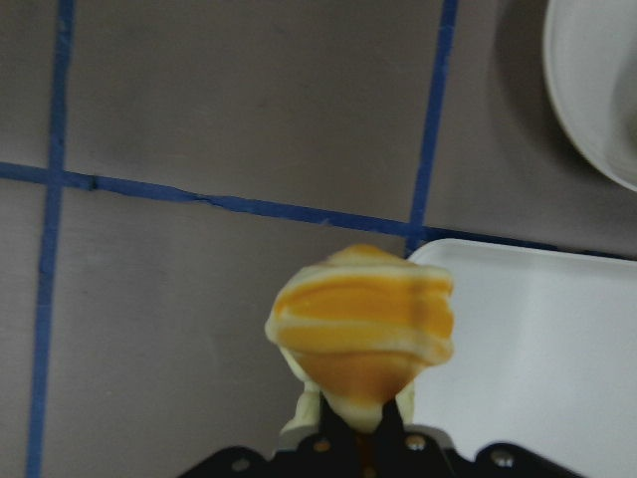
Query: Quick one: depth of the bread seen at (364, 324)? Round it.
Result: 13 cm.
Query: Let me check the distance from the spot at (28, 186) to the bread seen at (364, 324). Round it.
Result: 27 cm.
Query: Q: distance between the spot at (374, 432) and the spot at (75, 183)? Round it.
Result: 26 cm.
